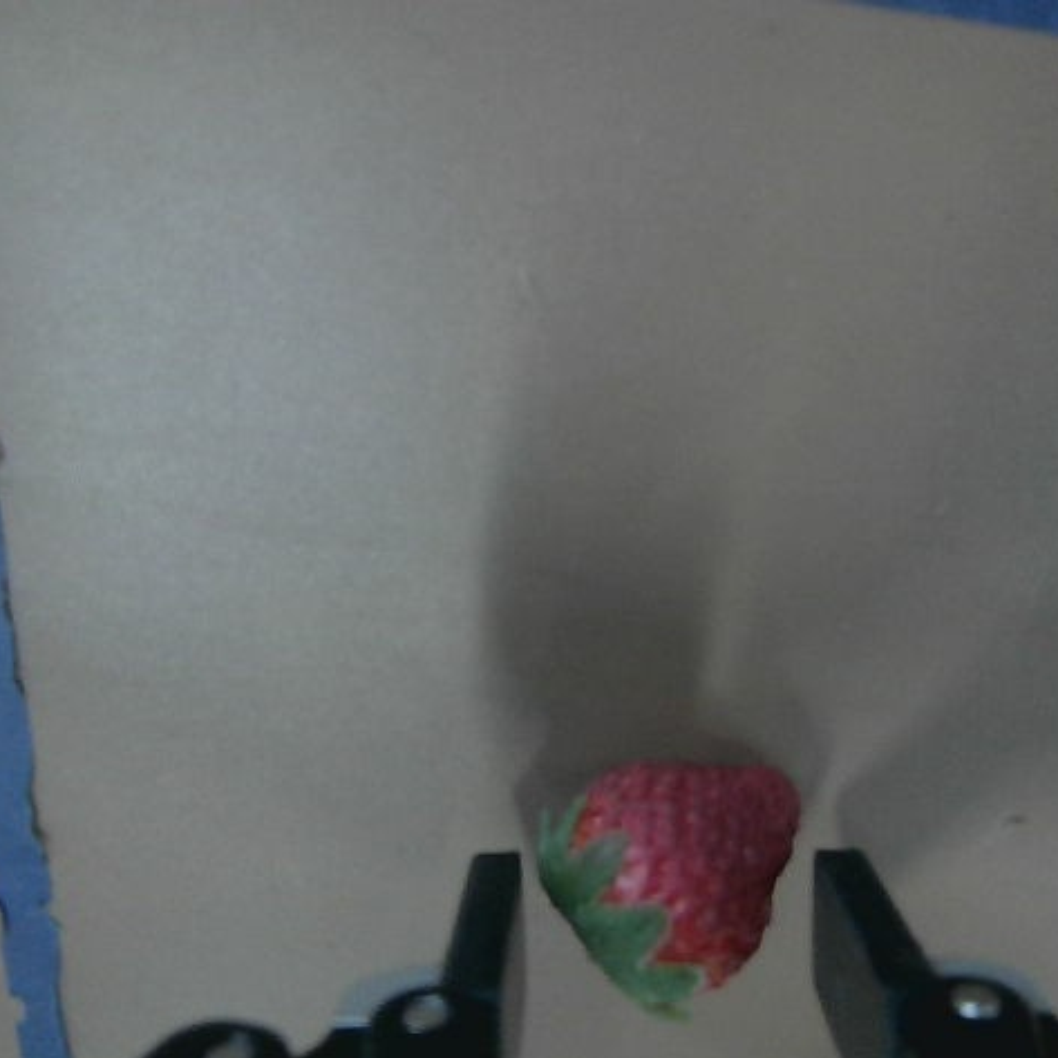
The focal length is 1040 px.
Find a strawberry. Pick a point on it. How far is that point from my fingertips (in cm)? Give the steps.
Where the fingertips would meet: at (667, 914), depth ≈ 16.0 cm
Strawberry: at (663, 862), depth ≈ 12.9 cm
Ahead = object depth - fingertip depth = 12.9 - 16.0 = -3.1 cm
Right of the fingertips ≈ -0.3 cm
Down from the fingertips ≈ -1.8 cm
Straight-line distance = √(ahead² + right² + down²) = √((-3.1)² + (-0.3)² + (-1.8)²) = 3.6 cm
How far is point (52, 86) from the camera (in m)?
0.111
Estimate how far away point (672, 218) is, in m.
0.116
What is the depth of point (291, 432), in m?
0.129
